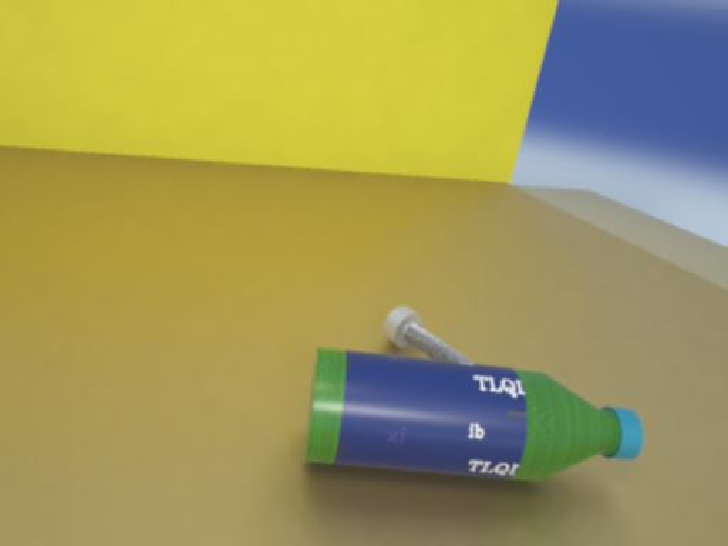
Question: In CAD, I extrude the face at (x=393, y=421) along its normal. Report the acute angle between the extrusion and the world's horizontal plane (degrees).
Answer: 27 deg.

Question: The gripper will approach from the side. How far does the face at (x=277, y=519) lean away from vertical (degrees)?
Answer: 90 deg.

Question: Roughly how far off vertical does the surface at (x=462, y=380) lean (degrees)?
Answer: 76 deg.

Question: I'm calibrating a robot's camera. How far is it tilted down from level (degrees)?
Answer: 23 deg.

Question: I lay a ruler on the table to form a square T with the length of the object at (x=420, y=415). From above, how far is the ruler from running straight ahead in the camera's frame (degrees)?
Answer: 3 deg.

